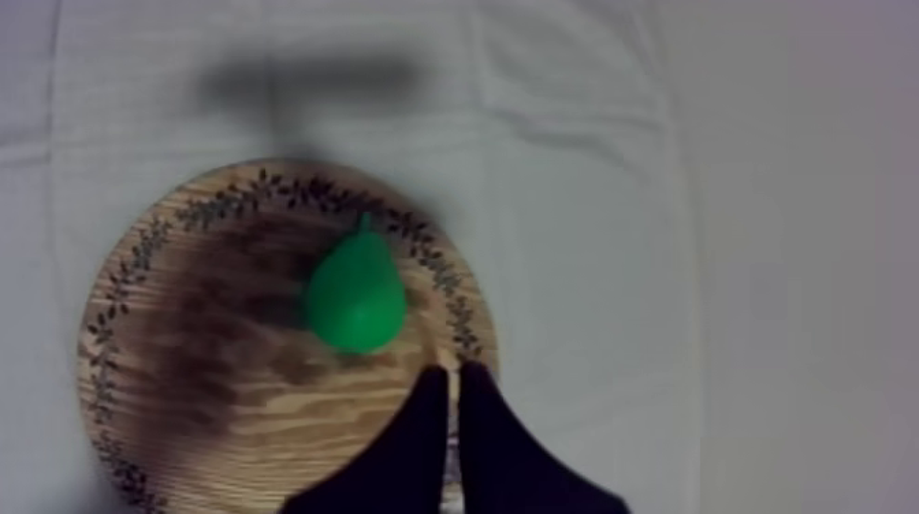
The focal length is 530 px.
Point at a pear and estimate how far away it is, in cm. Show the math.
Pixel: (356, 305)
Edges: (321, 339), (393, 260)
Size in the image = √((393 − 321)² + (339 − 260)²) = 107 px
Actual size ≈ 6.7 cm
Depth = focal length × actual size / size in the image = 530 × 6.7 / 107 = 33.2 cm
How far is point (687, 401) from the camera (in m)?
0.492
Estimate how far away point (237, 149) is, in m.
0.329
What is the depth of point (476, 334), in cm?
39.2
